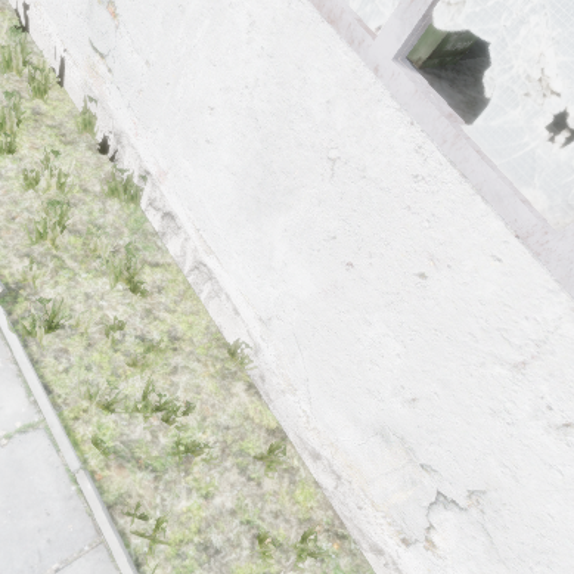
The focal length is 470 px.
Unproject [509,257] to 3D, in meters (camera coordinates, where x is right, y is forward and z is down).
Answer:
(1.04, 2.47, -0.13)

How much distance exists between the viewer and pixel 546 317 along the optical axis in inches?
96.1

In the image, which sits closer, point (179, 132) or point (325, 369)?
point (325, 369)

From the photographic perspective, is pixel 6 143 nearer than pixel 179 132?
No

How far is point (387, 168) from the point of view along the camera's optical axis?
9.10 feet

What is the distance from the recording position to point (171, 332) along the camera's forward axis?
4330 millimetres

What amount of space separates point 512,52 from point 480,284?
1149cm

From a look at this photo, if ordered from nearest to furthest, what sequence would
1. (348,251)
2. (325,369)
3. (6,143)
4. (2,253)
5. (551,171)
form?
(348,251)
(325,369)
(2,253)
(6,143)
(551,171)

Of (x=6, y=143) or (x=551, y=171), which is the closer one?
(x=6, y=143)

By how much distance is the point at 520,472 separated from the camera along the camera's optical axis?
9.18 feet

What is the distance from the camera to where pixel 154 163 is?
14.7 feet

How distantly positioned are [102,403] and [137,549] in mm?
1124

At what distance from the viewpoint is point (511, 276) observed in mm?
2495

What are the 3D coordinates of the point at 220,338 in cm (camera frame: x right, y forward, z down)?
(-67, 455, 51)

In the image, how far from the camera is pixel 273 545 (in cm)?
350

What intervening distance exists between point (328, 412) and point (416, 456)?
765mm

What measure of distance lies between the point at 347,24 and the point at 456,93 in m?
7.67

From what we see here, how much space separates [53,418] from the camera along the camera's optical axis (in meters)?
3.32

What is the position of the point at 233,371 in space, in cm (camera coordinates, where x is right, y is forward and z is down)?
(-53, 443, 81)

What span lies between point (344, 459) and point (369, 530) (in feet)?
2.12

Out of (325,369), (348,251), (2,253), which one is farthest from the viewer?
(2,253)

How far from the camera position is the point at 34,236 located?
418cm

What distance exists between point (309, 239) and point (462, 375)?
129cm
